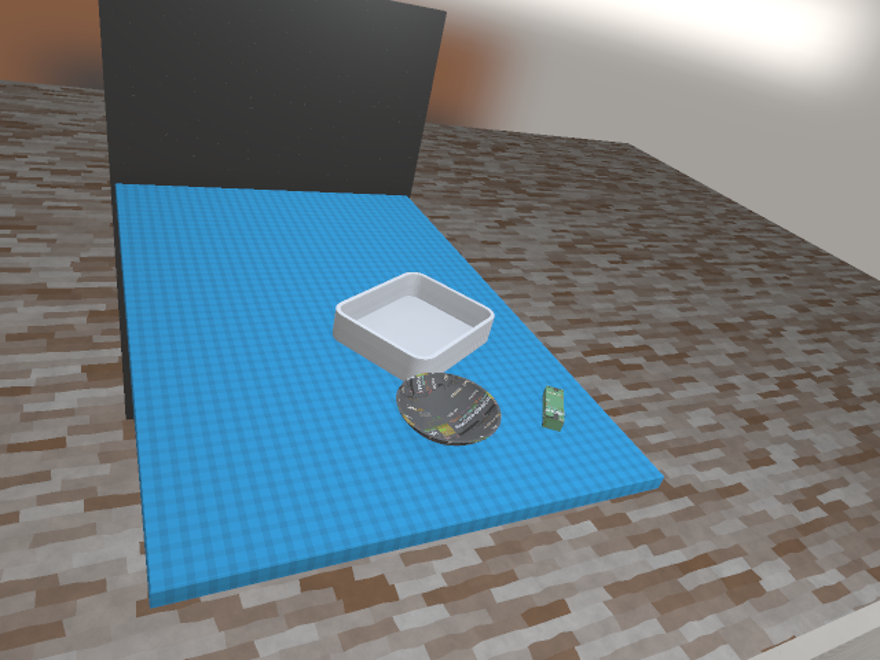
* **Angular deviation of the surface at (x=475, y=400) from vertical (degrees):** 43
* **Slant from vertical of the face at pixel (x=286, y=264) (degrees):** 90
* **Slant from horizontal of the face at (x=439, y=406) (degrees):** 37
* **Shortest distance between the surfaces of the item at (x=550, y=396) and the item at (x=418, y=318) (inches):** 6.4
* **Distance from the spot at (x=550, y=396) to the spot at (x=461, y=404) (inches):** 6.8
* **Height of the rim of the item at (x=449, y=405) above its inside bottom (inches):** 1.8
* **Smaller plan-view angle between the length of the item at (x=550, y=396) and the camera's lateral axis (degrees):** 81
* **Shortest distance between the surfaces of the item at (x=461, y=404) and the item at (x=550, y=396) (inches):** 3.9
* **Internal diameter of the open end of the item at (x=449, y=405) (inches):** 6.3
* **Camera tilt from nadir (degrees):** 59
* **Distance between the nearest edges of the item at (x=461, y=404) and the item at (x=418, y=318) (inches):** 1.0
